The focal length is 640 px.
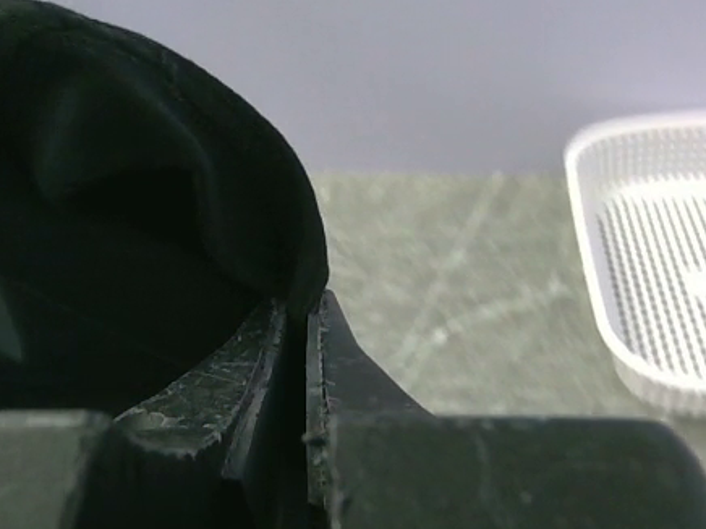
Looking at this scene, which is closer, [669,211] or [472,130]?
[669,211]

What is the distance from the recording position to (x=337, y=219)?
33.30 inches

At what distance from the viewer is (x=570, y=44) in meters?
0.707

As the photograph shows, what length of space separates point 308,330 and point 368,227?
2.332ft

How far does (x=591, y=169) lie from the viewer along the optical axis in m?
0.746

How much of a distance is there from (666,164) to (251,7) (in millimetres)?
534

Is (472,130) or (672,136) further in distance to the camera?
(472,130)

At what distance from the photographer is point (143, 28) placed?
2.728 feet

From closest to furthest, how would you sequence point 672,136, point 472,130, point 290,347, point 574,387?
point 290,347
point 574,387
point 672,136
point 472,130

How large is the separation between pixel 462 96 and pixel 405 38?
0.336ft

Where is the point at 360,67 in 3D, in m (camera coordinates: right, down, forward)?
(0.009, -0.250, 0.793)

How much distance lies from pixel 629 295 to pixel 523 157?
24.0cm

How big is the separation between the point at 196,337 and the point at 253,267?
0.078 feet

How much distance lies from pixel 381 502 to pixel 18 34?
0.447 feet

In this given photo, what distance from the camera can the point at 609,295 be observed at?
2.115 ft

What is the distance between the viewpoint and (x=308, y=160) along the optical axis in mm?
926

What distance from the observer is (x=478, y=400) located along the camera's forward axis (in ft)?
2.074

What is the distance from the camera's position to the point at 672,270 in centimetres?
68.3

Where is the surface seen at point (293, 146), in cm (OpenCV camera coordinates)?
(-8.6, -17.2, 91.3)

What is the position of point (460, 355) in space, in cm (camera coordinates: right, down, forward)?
(11.0, 9.3, 67.0)

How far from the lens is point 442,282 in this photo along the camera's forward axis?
2.426 feet

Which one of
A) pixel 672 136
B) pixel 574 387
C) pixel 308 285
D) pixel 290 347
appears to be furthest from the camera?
pixel 672 136

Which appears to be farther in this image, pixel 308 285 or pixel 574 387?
pixel 574 387
